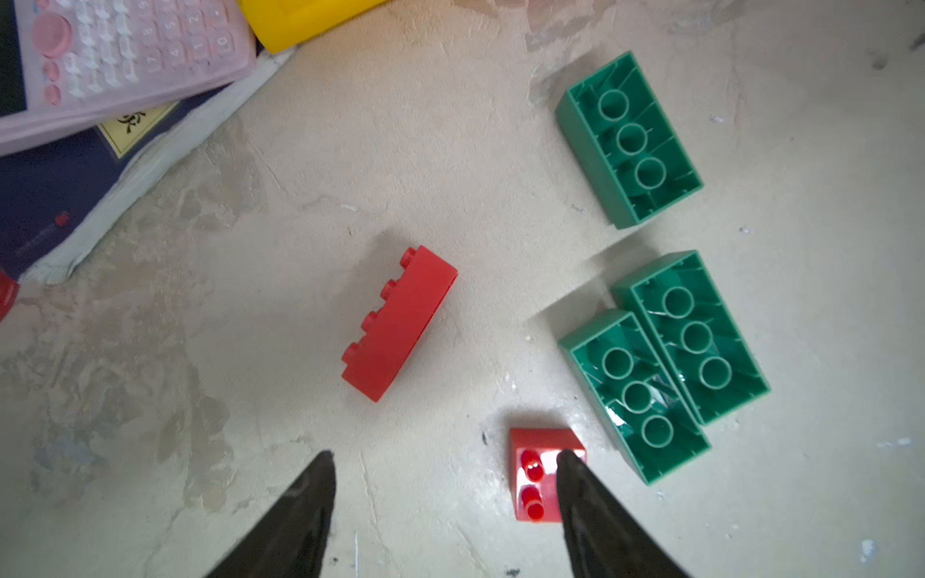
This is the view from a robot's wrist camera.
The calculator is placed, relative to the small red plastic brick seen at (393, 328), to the left in this shot.
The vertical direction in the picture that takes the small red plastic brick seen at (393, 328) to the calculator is up.
